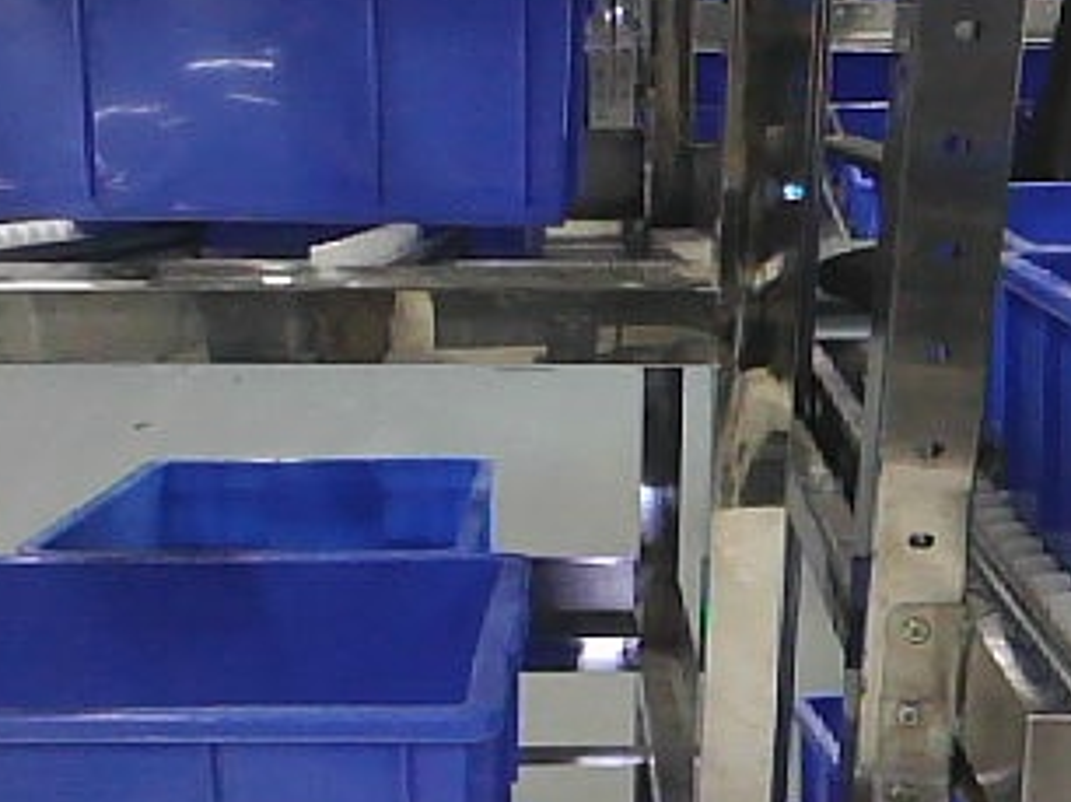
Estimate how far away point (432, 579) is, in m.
1.185
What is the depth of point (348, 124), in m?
1.154
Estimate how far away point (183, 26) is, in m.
1.140
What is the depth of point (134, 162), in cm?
116.3
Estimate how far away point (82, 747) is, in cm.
87.8
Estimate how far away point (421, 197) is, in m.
1.168
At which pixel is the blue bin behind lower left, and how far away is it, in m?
(257, 502), 1.615 m
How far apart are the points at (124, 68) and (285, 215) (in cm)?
14.1
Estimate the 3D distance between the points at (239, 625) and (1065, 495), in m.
0.564
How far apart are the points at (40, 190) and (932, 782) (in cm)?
71.9
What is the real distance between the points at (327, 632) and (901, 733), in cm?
46.4
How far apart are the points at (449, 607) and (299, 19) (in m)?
0.405
